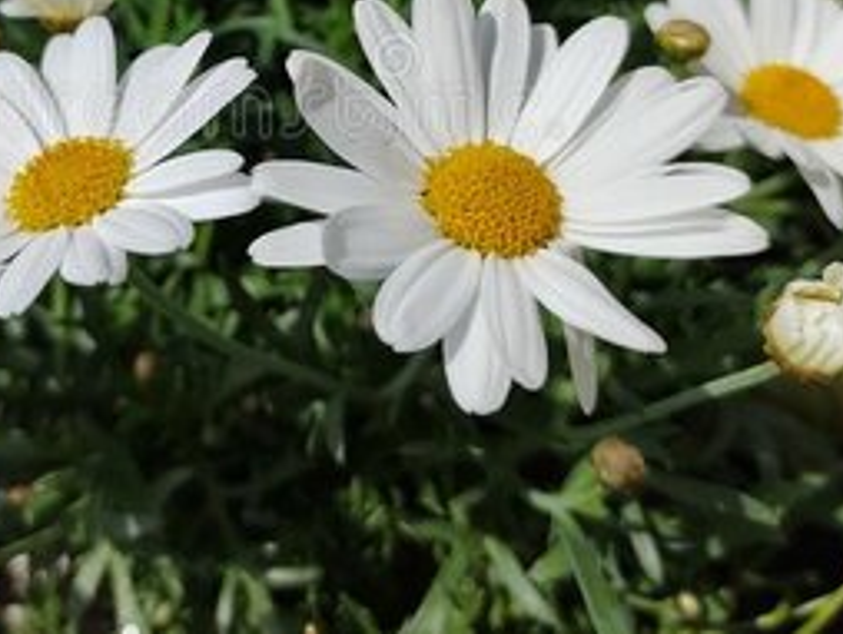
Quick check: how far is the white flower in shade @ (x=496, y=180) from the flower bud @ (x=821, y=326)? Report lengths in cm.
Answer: 3.5
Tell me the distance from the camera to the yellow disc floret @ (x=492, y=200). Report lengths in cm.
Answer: 22.0
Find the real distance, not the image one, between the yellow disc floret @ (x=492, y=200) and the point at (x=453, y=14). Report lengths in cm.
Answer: 1.9
